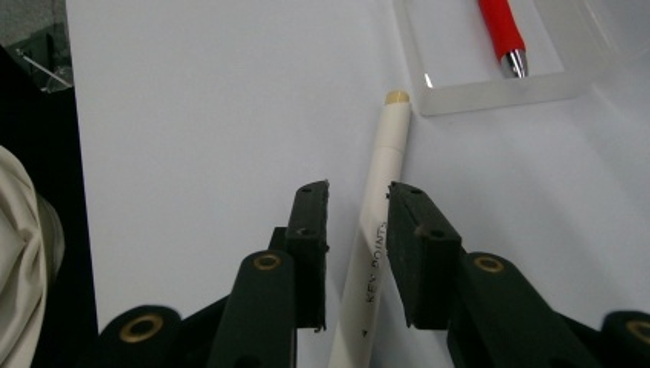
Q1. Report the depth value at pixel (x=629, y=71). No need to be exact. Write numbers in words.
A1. one hundred forty-six millimetres

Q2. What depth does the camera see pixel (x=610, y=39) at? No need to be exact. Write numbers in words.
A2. one hundred fifty-three millimetres

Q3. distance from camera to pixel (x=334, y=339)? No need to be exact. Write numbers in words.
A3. one hundred eleven millimetres

